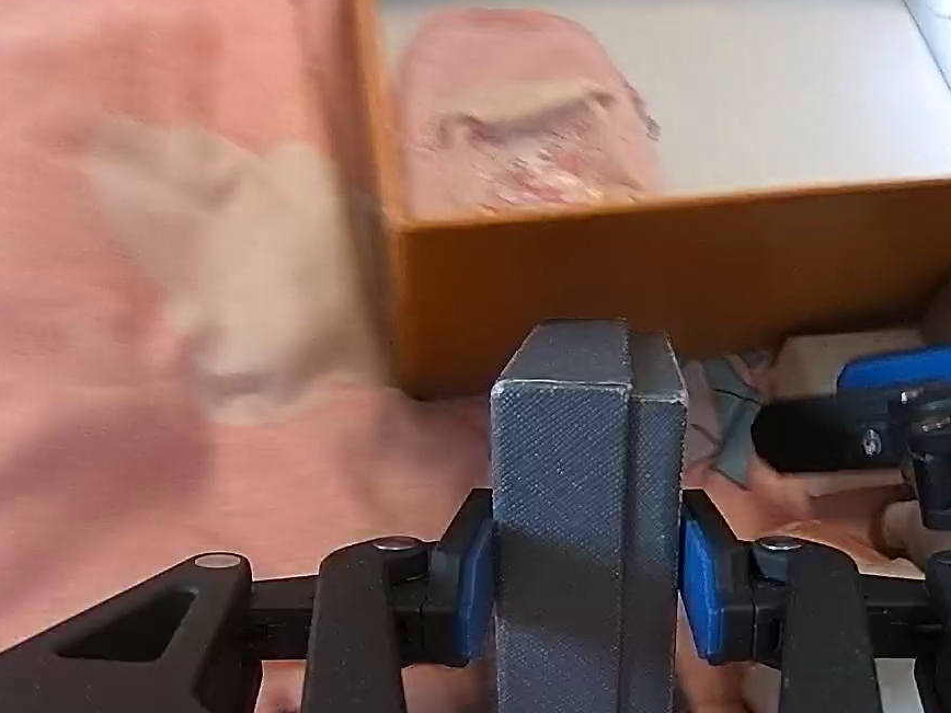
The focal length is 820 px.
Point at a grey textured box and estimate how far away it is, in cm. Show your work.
Position in the image: (589, 411)
Opposite edges: (497, 528), (677, 528)
Size in the image = 677 - 497 = 180 px
Physical size ~ 2.9 cm
Depth = focal length * physical size / size in the image = 820 * 2.9 / 180 = 13.2 cm
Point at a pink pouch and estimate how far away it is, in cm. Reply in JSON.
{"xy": [516, 108], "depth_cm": 25.4}
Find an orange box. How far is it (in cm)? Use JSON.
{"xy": [881, 69], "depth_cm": 38.4}
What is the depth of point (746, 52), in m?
0.370
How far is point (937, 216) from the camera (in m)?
0.229
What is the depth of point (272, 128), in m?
0.260
